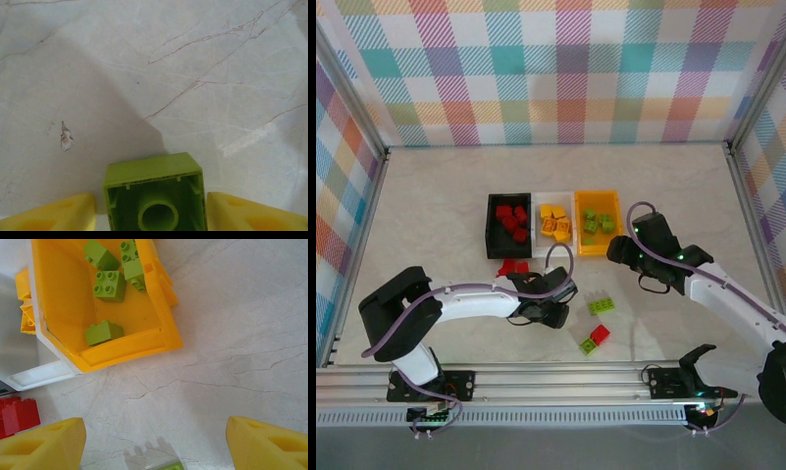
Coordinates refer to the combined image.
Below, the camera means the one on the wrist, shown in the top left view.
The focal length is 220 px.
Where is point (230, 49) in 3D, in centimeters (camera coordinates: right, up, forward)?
(3.0, 2.6, 8.9)

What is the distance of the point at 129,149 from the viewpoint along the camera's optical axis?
9.0 centimetres

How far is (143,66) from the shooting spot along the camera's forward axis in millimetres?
87

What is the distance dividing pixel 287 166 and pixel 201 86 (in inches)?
2.10

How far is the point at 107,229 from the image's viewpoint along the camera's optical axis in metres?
0.094

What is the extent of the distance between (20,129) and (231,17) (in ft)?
0.305

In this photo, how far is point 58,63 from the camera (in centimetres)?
8.3

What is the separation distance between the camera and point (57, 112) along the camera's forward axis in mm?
85

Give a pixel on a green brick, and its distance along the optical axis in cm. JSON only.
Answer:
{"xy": [152, 176], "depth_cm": 7.2}

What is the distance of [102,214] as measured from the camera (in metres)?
0.093

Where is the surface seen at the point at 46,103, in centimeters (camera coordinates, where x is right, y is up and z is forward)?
(-4.1, 0.4, 8.4)

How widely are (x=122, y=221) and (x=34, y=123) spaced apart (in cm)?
5.0

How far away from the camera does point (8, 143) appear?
0.085 m

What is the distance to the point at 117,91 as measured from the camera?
0.087 meters

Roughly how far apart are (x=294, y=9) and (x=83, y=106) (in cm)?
9.2
